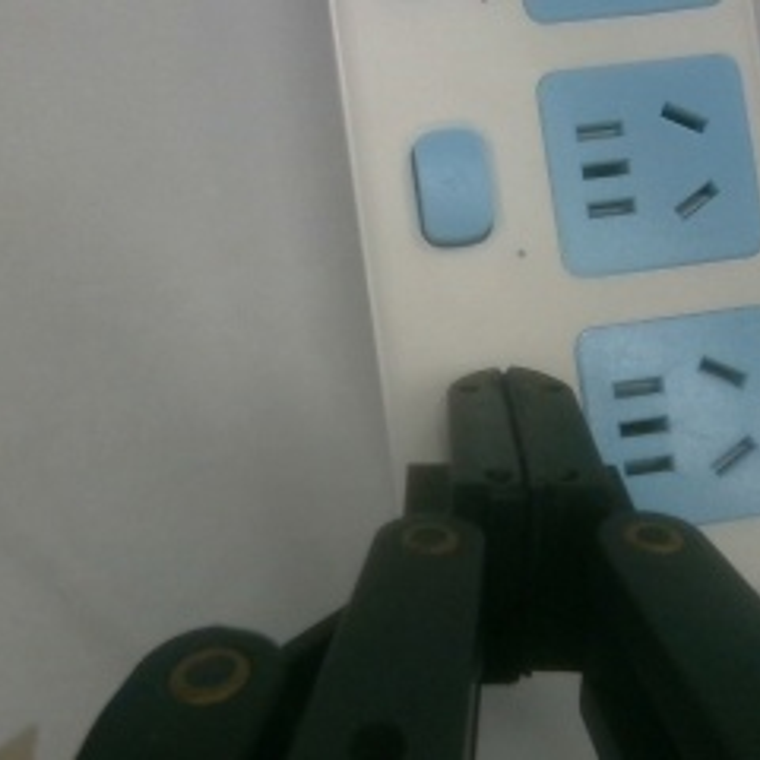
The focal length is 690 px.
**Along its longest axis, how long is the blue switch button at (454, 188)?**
approx. 0.019 m

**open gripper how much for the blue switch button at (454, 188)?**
approx. 0.012 m

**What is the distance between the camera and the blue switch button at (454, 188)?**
approx. 0.108 m

